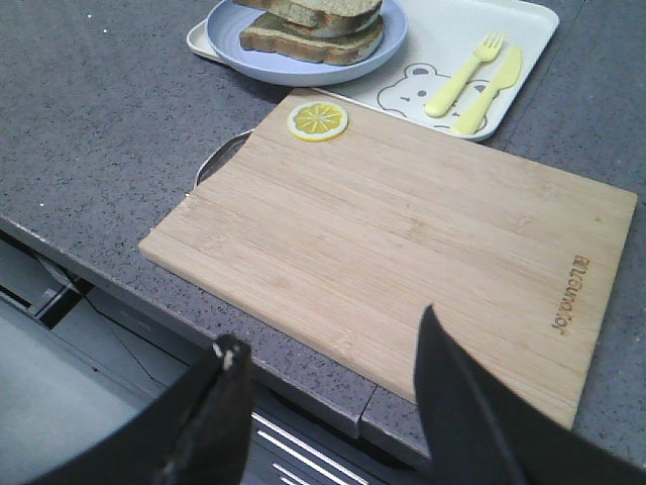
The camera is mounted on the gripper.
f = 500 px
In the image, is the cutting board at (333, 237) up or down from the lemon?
down
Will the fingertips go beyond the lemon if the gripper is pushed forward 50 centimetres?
yes
